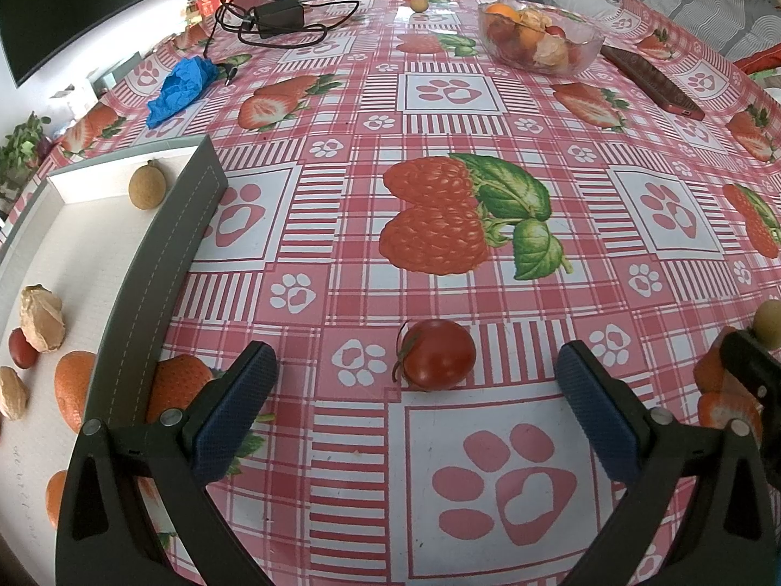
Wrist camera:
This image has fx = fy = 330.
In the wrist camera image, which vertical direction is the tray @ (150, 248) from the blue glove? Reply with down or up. down
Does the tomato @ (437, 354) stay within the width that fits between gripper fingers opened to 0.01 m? no
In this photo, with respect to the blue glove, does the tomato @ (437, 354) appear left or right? right
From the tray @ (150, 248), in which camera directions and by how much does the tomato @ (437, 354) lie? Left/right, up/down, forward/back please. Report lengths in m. right 0.113, down 0.032 and back 0.005
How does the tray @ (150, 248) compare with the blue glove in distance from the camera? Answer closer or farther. closer
